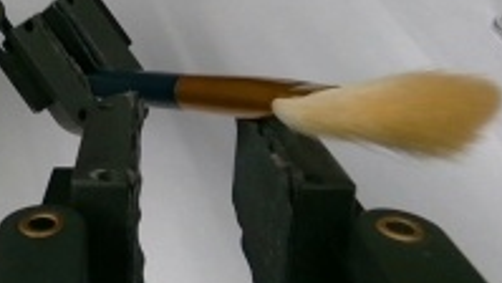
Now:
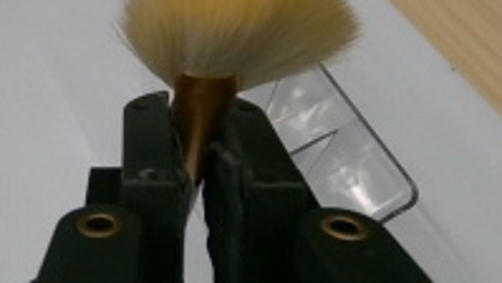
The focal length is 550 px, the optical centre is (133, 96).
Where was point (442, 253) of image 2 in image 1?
out of view
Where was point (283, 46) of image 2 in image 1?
moved
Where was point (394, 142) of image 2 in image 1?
out of view
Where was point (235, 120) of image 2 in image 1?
on the gripper
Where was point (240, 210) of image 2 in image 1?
on the gripper
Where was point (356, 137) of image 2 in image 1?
out of view
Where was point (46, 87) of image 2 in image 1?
out of view
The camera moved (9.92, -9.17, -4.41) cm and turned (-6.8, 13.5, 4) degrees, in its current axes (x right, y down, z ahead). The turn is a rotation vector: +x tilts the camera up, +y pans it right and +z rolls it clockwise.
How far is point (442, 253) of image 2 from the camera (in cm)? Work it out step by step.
In image 1: out of view, so can't triangulate
Depth ≈ 29.4 cm
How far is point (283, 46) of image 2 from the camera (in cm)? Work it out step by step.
In image 1: it moved, so can't triangulate
Depth ≈ 9.7 cm
